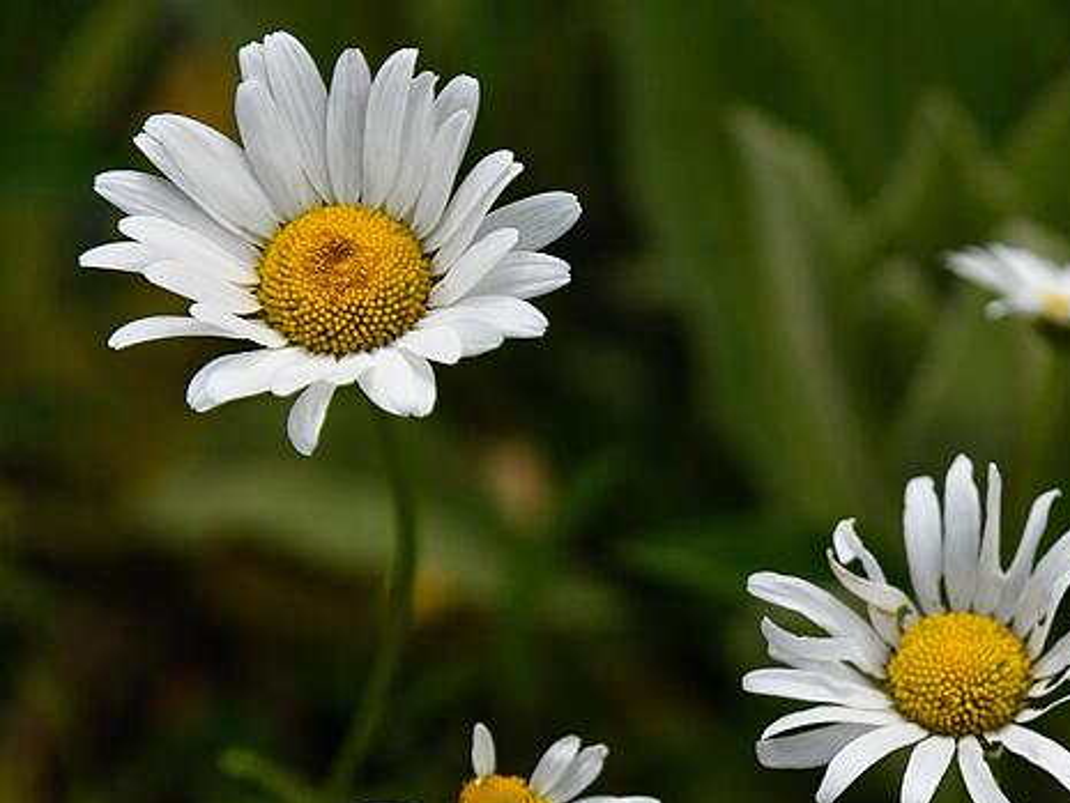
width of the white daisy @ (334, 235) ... 4.8 cm
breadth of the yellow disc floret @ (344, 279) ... 1.7 cm
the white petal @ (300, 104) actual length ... 1.7 cm
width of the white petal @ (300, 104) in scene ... 0.5 cm
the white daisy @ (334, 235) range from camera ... 30.4 cm
